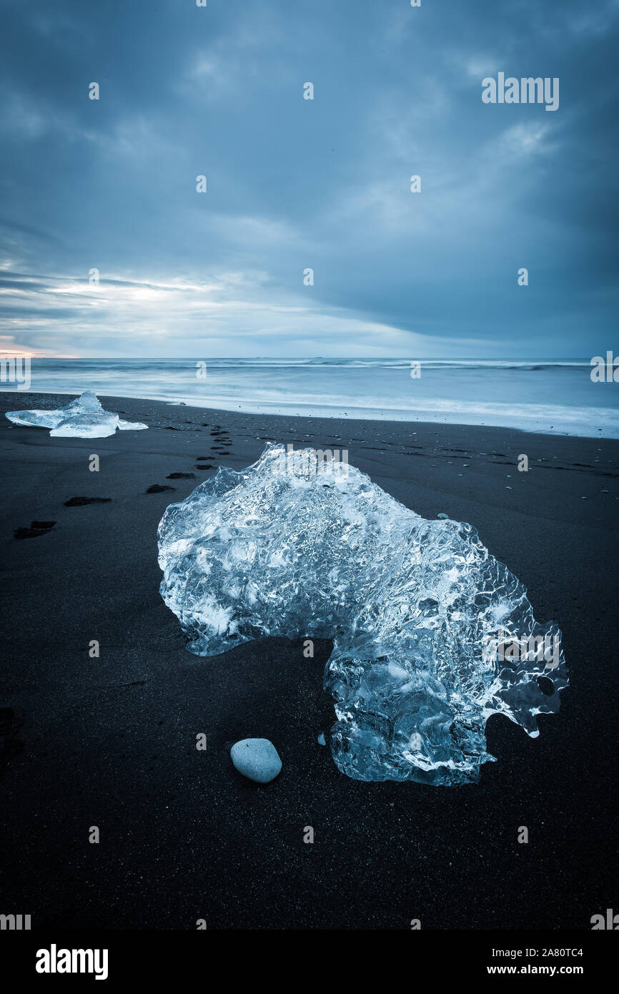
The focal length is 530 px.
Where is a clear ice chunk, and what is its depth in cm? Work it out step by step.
Pixel: (369, 608)
Opposite edges: (182, 501), (537, 728)
Apparent span = √((537 − 182)² + (728 − 501)²) = 421 px
Physical span ≈ 75.0 cm
Depth = focal length × physical span / apparent span = 530 × 75.0 / 421 = 94.4 cm
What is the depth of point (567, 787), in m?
0.758
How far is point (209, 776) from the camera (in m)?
0.758
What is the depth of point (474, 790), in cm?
75.2
